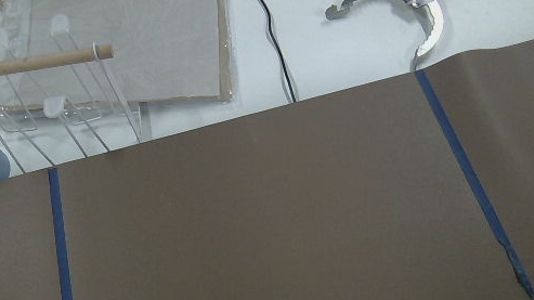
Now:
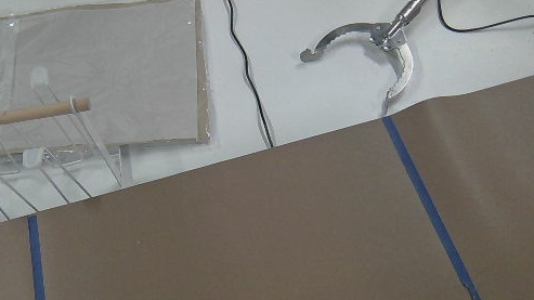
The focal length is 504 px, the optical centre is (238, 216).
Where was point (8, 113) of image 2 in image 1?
[28, 59]
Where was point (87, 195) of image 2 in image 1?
[106, 150]
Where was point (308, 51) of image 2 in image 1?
[333, 8]
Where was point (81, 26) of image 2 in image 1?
out of view
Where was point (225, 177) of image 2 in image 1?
[251, 130]
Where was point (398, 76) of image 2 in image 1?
[426, 34]
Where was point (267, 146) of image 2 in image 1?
[291, 102]
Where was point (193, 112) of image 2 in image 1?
[214, 69]
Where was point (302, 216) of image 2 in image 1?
[331, 170]
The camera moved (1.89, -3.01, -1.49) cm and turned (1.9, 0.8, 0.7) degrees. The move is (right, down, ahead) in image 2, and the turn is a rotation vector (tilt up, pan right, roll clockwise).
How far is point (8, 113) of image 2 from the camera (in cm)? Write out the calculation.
Match in image 1: (28, 59)
Lens distortion: small
With the camera's turn undone = (28, 59) rotated by (-1.9, -0.8, -0.7) degrees = (20, 79)
Disparity in y = 79 - 113 = -34 px
Pixels from centre = 79 - 216 = -137 px
Depth = (focal length · move down - pixels from centre · move ahead) / disparity = (504 · (-3.01) - (-137) · (-1.49)) / (-34) = (-1517.04 - 204.13) / (-34) = -1721.17 / (-34) = 50.6 cm
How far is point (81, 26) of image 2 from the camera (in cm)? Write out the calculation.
Match in image 1: out of view, so can't triangulate
Estimated depth ≈ 77.6 cm
